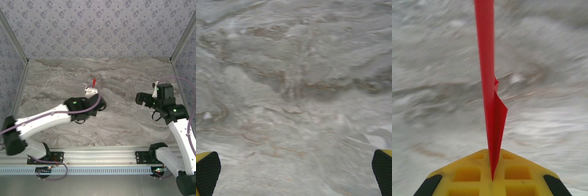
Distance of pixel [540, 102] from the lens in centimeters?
~27.5 cm

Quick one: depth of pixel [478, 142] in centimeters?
~27.6 cm

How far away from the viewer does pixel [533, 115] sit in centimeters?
~27.2 cm

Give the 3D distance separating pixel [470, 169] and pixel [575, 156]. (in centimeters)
~23.5 cm

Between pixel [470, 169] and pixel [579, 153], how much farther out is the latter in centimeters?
~17.8 cm

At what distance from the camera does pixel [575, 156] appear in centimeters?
~24.7 cm

